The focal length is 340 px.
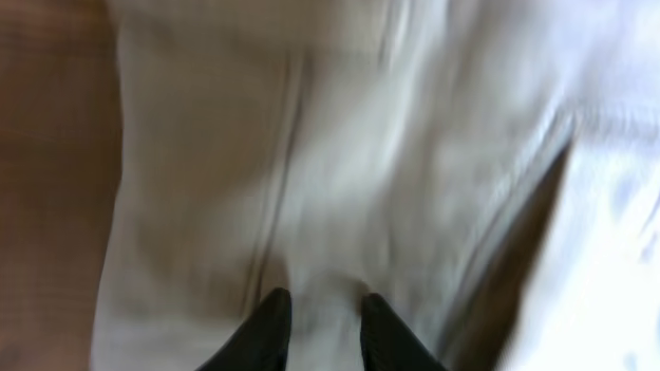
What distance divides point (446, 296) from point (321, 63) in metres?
0.08

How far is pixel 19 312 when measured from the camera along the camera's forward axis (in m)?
0.10

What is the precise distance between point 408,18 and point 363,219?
0.06 meters

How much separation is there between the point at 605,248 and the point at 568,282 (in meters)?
0.02

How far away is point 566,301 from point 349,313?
7.7 cm

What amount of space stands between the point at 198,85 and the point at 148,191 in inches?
1.29

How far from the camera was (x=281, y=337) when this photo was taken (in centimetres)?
8.0

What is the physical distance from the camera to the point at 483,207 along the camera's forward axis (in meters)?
0.11

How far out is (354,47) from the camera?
0.09 m

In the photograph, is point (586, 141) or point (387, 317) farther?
point (586, 141)

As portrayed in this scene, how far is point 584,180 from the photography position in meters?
0.11

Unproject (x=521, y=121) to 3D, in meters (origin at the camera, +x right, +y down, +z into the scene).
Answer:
(0.057, -0.019, 0.101)

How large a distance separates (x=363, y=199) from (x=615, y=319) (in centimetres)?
10.6

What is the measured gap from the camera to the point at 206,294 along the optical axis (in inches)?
4.13

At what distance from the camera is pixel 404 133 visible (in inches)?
3.90

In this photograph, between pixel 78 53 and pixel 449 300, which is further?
pixel 449 300

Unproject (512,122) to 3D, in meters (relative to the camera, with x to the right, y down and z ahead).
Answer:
(0.054, -0.019, 0.101)

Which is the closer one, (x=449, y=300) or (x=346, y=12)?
(x=346, y=12)

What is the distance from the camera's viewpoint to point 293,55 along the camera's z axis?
0.293 feet

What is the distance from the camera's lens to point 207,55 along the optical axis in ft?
0.28

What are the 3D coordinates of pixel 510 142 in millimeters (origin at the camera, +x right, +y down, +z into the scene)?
(54, -13, 103)
